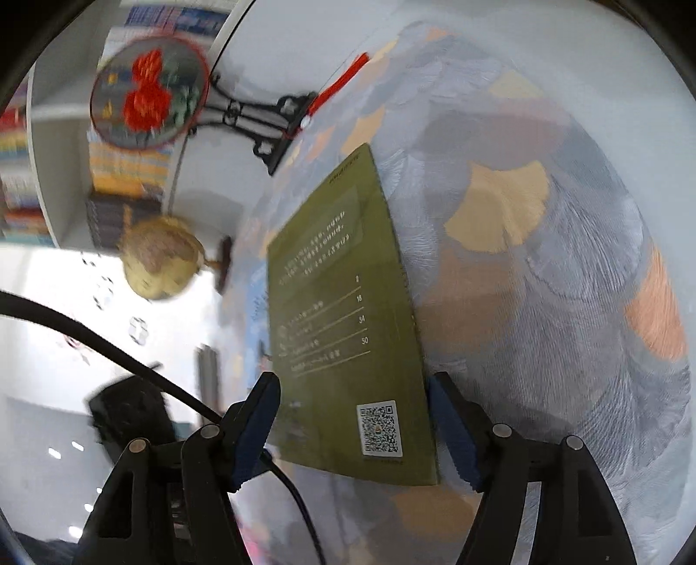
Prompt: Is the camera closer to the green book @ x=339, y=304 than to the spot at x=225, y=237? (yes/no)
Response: yes

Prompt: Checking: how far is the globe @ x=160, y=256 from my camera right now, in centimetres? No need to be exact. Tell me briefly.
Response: From the lens, the globe @ x=160, y=256 is about 40 cm away.

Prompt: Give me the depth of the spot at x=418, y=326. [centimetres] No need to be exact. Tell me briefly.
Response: The spot at x=418, y=326 lies at roughly 13 cm from the camera.

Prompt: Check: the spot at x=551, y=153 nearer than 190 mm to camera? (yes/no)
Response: yes

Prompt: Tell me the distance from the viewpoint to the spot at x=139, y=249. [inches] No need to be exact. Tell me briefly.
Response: The estimated depth of the spot at x=139, y=249 from the camera is 15 in.

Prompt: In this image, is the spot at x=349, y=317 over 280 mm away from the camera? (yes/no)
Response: no

